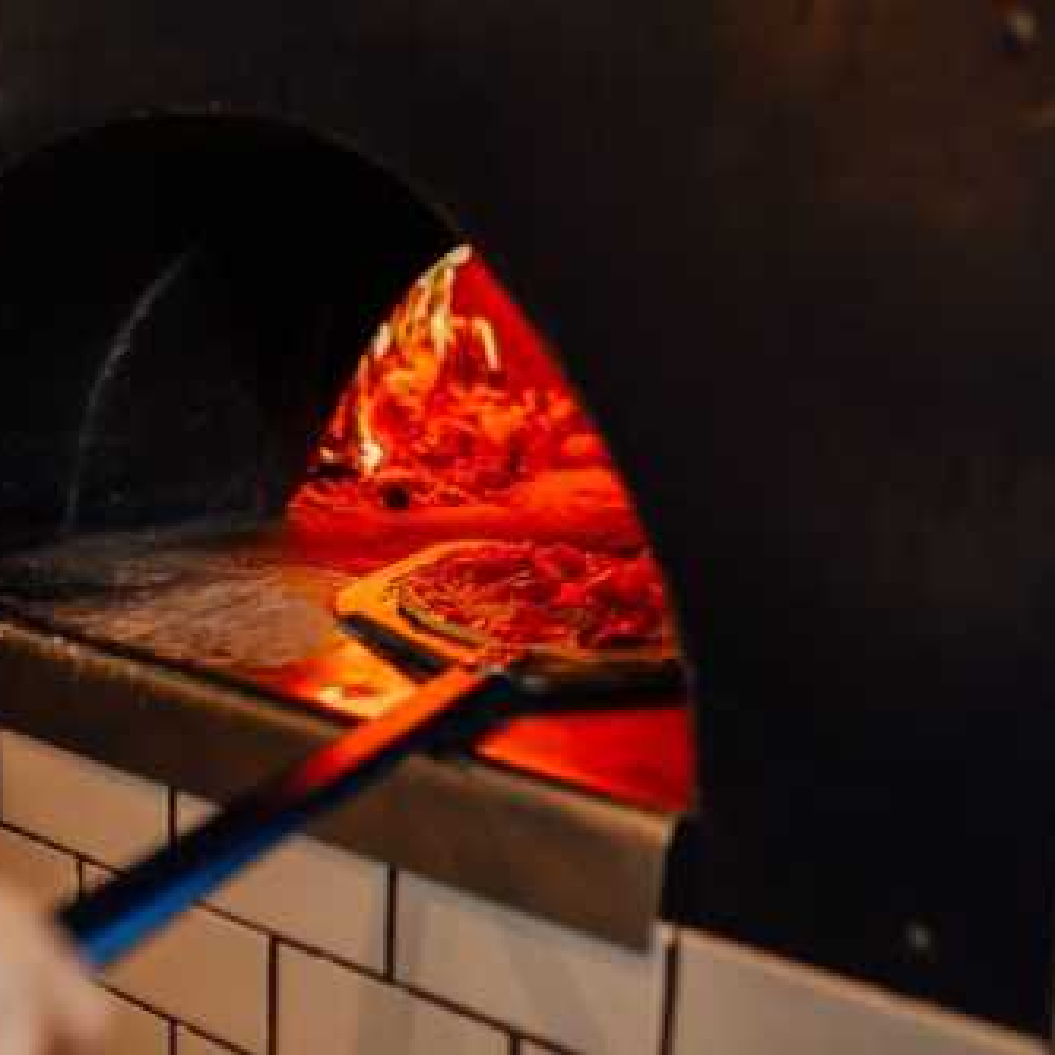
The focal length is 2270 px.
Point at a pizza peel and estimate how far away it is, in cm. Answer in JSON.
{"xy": [362, 752], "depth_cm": 137.0}
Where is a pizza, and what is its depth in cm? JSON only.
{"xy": [540, 597], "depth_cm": 184.8}
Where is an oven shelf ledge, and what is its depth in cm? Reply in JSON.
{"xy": [255, 742], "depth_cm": 166.3}
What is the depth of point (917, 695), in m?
1.418
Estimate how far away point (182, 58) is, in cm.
171.1
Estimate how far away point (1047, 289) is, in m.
1.352
